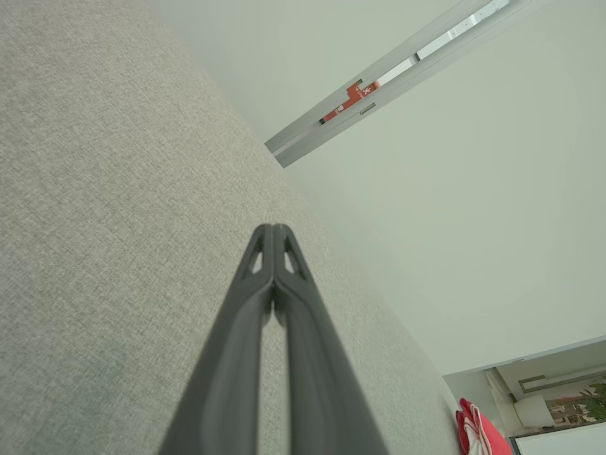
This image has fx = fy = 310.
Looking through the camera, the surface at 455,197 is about 76.5 cm away.
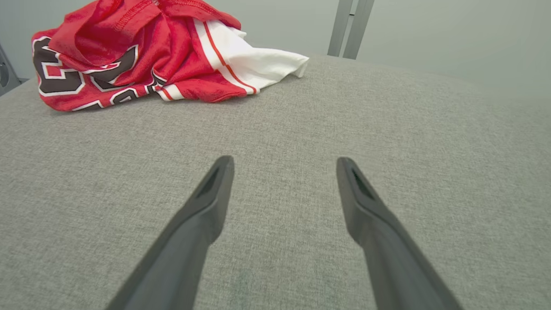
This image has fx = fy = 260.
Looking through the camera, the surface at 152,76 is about 26.4 cm away.
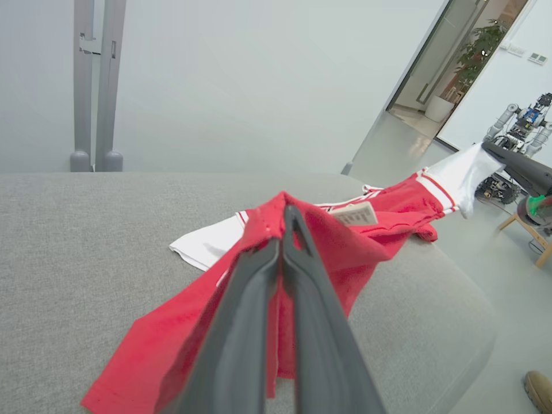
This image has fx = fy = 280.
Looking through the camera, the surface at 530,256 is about 200.4 cm away.
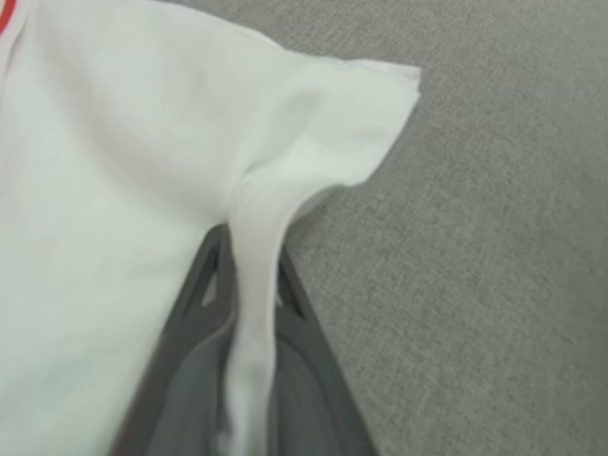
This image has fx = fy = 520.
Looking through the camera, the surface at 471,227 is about 18.1 cm away.
